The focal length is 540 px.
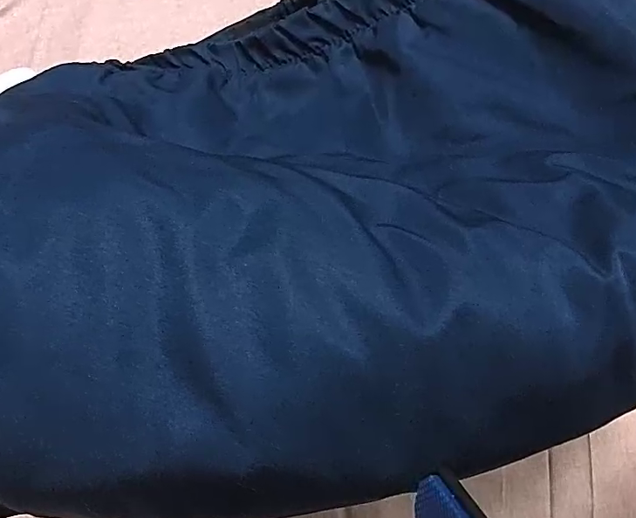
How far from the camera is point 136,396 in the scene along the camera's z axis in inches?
5.10

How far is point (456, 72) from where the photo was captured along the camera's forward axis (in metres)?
0.26

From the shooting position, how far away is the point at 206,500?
0.14 m

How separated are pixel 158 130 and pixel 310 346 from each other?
19.3 cm

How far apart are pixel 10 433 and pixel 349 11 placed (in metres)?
0.27

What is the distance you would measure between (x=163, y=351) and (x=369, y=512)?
0.24 metres

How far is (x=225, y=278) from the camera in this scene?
0.14m

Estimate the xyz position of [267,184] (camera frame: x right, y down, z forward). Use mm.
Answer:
(-15, -23, 166)

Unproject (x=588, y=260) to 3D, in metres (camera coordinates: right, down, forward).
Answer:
(0.089, -0.002, 0.159)

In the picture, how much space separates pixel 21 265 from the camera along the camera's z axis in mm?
133

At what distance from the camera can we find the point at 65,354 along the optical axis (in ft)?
0.42

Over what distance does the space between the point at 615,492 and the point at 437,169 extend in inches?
11.60

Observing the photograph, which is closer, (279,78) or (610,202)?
(610,202)

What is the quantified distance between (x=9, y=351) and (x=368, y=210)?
0.376 ft

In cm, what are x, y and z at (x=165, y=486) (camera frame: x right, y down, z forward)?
(-4.0, 6.2, 13.1)

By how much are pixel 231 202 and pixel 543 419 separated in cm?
11.7

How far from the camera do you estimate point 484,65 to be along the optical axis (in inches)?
9.93

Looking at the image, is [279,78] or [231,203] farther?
[279,78]

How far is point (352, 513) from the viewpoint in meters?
0.32

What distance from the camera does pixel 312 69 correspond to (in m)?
0.29
